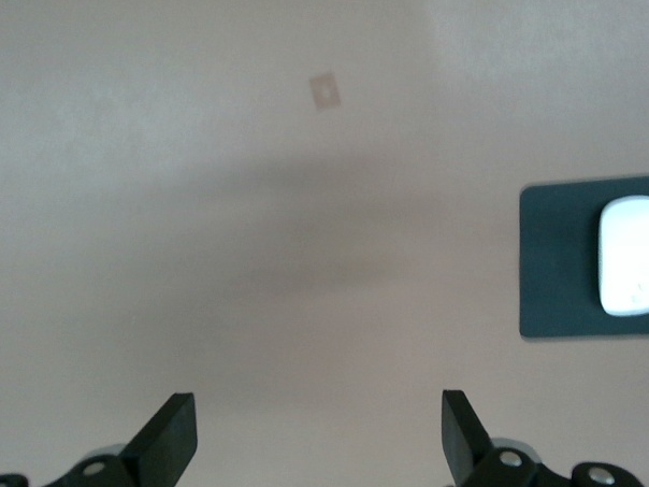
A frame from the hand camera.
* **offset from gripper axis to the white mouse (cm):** 26.5 right; 5.8 up
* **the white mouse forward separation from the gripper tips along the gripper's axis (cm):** 20.6
